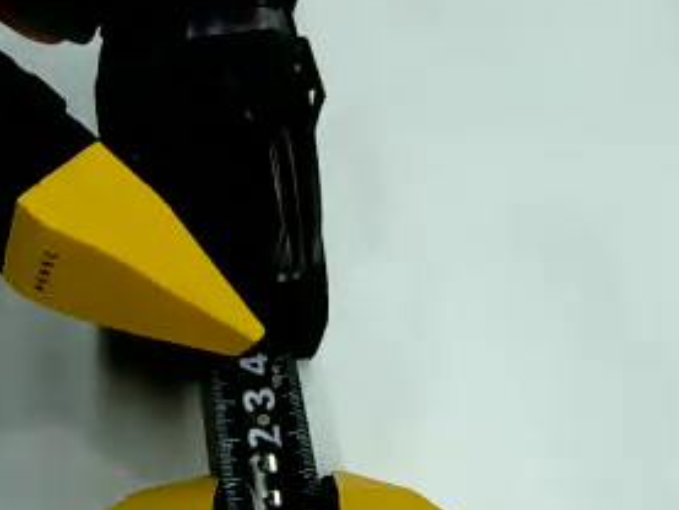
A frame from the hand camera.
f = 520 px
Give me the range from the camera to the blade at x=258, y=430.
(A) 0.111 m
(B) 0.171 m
(A) 0.111 m
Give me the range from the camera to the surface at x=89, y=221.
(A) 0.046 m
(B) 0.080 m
(B) 0.080 m
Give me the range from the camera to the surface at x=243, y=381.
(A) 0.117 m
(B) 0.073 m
(A) 0.117 m
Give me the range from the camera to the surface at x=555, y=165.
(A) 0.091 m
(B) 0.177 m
(B) 0.177 m
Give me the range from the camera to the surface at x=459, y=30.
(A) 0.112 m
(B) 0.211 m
(B) 0.211 m
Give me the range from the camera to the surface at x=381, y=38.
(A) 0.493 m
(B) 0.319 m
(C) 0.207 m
(C) 0.207 m
